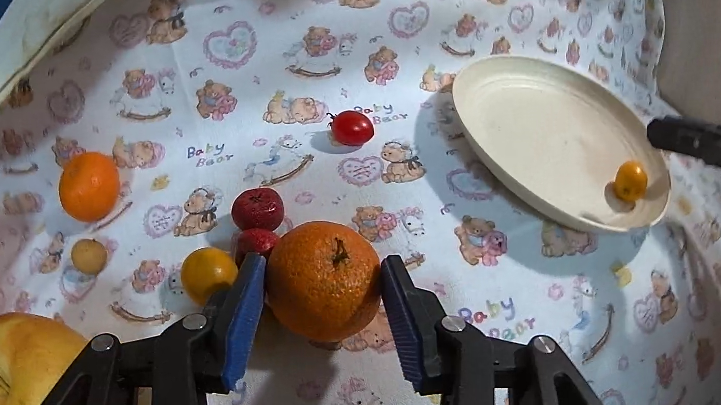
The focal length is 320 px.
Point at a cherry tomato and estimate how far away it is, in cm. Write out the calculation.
Pixel: (352, 130)
Edges: (333, 136), (370, 120)
Apparent size = √((370 - 333)² + (136 - 120)²) = 40 px
Actual size ≈ 2.7 cm
Depth = focal length × actual size / apparent size = 320 × 2.7 / 40 = 21.6 cm
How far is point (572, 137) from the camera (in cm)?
19.1
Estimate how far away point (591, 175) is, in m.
0.166
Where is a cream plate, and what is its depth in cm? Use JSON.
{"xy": [551, 132], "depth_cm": 19.5}
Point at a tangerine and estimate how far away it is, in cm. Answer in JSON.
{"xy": [323, 270], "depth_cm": 10.7}
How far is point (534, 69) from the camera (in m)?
0.235
